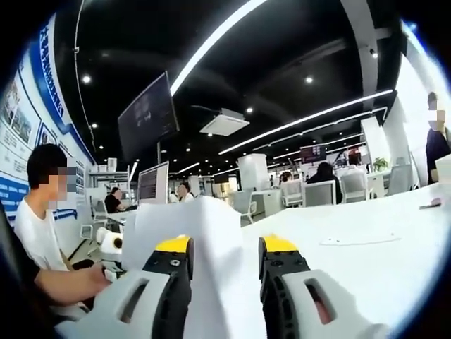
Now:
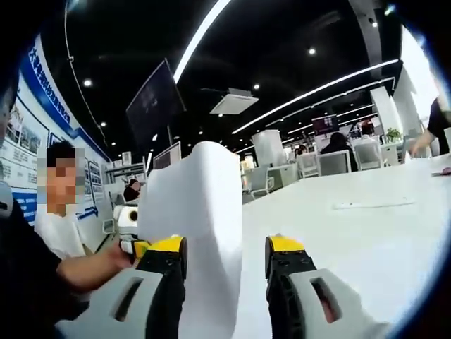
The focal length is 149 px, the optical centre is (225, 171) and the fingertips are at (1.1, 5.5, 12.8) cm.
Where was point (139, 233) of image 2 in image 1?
[122, 260]
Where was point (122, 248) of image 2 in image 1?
[107, 276]
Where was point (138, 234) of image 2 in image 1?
[122, 261]
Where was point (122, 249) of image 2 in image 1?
[108, 277]
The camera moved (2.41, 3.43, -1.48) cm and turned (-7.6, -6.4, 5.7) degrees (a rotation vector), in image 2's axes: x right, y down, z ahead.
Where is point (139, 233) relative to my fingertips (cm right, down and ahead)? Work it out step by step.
Same point in image 1: (122, 260)
Lens distortion: too large to triangulate
Depth by eye ≈ 24.9 cm
Right of the camera ≈ -17.9 cm
Down from the camera ≈ 12.7 cm
From the fingertips = (right, down, depth) - fingertips = (-17.9, 12.7, 24.9) - (1.1, 5.5, 12.8) = (-19.0, 7.2, 12.1) cm
Between the fingers? no
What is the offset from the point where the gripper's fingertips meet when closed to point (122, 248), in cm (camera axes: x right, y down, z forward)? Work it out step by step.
Same point in image 1: (107, 276)
Lens distortion: too large to triangulate
Depth by eye ≈ 21.8 cm
Right of the camera ≈ -21.2 cm
Down from the camera ≈ 15.8 cm
From the fingertips = (right, down, depth) - fingertips = (-21.2, 15.8, 21.8) - (1.1, 5.5, 12.8) = (-22.3, 10.3, 9.0) cm
Between the fingers? no
